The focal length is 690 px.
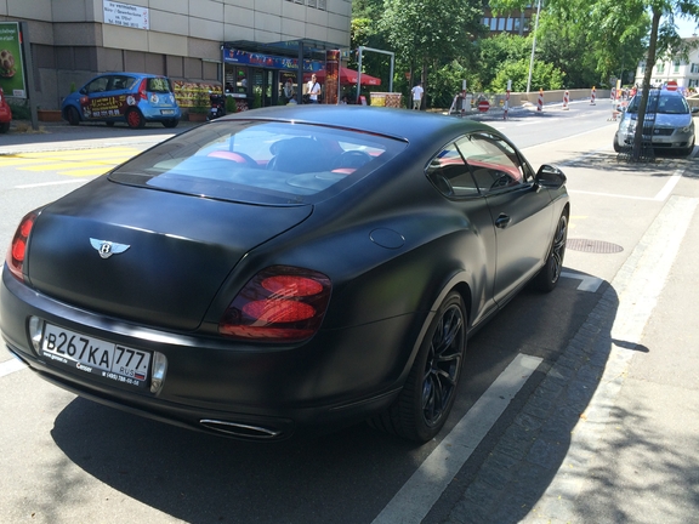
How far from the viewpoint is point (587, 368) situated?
4507 mm

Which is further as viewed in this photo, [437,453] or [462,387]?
[462,387]

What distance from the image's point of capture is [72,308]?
9.21 ft

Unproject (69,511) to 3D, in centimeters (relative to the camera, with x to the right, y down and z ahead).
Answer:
(-110, 98, 269)

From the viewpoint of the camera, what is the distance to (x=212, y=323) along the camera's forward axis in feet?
8.41

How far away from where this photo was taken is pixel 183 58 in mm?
30855

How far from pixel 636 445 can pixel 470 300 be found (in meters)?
1.11

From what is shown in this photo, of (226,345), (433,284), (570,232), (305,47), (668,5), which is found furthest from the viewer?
(305,47)

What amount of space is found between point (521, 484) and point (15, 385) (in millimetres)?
2699

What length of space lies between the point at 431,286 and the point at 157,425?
1517mm

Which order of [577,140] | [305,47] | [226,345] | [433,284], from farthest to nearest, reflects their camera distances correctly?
[305,47] > [577,140] > [433,284] > [226,345]

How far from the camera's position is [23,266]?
304cm

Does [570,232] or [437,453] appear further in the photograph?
[570,232]

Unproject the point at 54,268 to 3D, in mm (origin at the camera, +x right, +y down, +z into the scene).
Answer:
(-1235, 28, 2872)

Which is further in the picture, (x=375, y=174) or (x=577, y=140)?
(x=577, y=140)

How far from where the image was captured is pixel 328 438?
3.37 meters

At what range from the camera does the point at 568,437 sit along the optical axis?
3.58m

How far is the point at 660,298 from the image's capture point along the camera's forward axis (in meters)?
6.10

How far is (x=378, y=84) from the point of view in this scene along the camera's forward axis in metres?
40.8

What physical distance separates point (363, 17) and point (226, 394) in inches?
2033

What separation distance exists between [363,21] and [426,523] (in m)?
46.5

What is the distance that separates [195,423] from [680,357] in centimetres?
358

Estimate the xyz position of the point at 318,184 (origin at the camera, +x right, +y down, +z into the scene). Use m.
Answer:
(-0.14, -0.36, 3.18)
